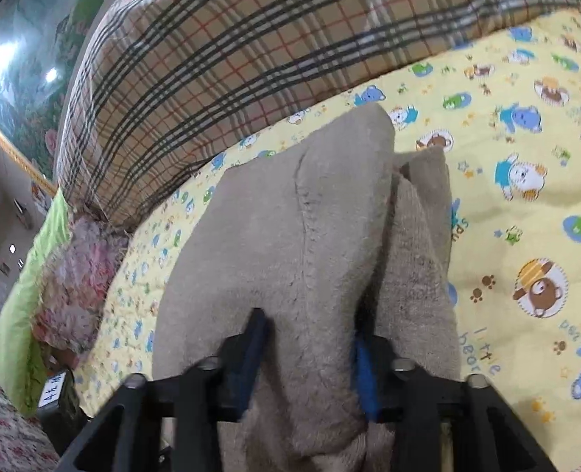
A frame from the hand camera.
Which is farther from the spot the photo was taken from, the spot at (x=431, y=255) or the spot at (x=304, y=46)? Answer in a sentence.
Answer:
Of the spot at (x=431, y=255) and the spot at (x=304, y=46), the one farther from the camera is the spot at (x=304, y=46).
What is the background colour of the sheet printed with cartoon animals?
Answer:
Pale yellow
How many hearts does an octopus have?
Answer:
An octopus has three hearts.
What is the depth value of the spot at (x=169, y=55)? Tell me briefly.
Answer:
The spot at (x=169, y=55) is at a depth of 25.4 centimeters.
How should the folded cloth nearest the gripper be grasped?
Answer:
Gently pinch its folded layers together
Compared with the spot at (x=520, y=298), is the plaid blanket at (x=206, y=62) closer to the camera?
Answer:
No.
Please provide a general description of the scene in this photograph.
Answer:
A piece of soft, folded fabric stands in front of the gripper, whose dark jaws are visible at the bottom of the view. It rests on a sheet printed with cartoon animals, with a checked textile behind it. More fabrics are visible towards the left side.
distance from the plaid blanket at (x=206, y=62) to the spot at (x=431, y=255)? Answer in a sentence.
Answer:
The spot at (x=431, y=255) lies at a distance from the plaid blanket at (x=206, y=62) of about 32.7 centimeters.
